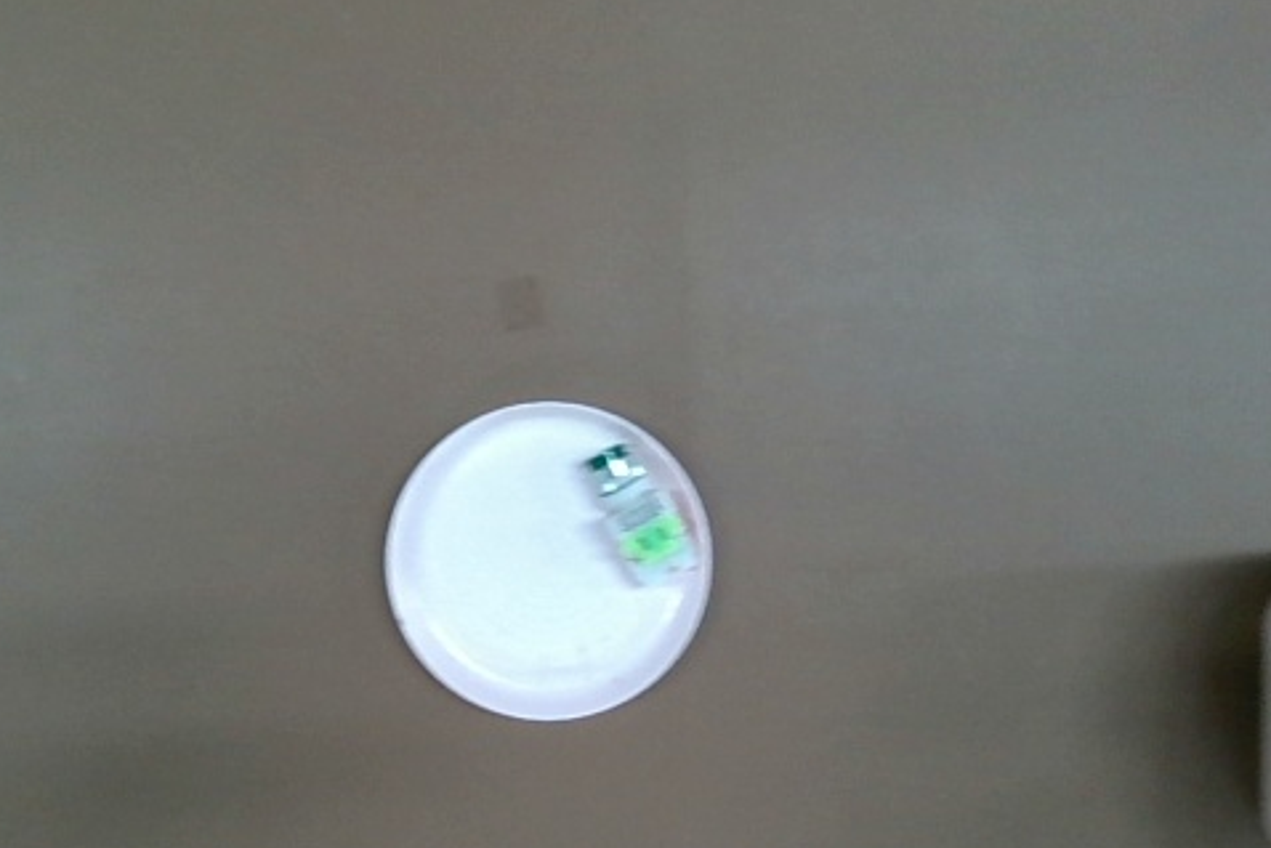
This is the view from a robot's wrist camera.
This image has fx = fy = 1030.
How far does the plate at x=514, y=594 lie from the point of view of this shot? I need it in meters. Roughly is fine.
The depth is 0.60 m.
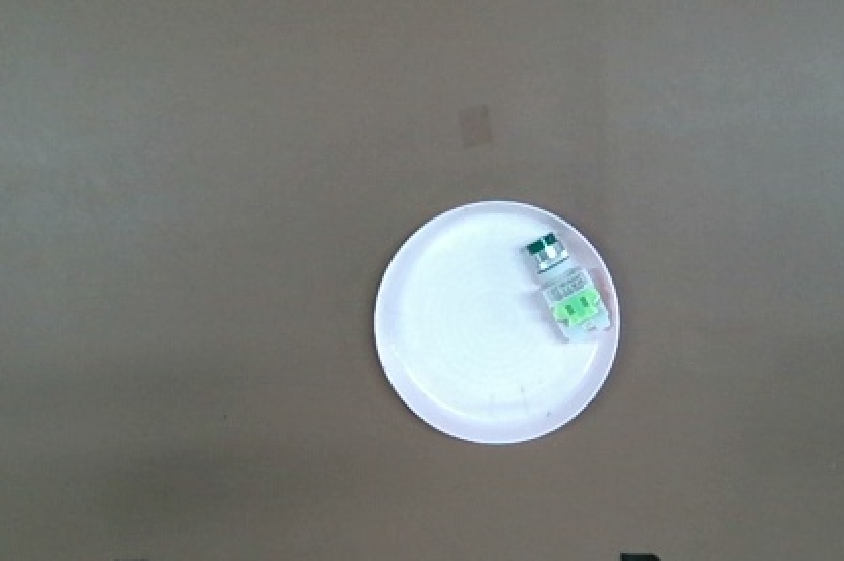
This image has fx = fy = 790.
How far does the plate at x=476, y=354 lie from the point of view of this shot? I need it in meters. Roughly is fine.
The depth is 0.60 m.
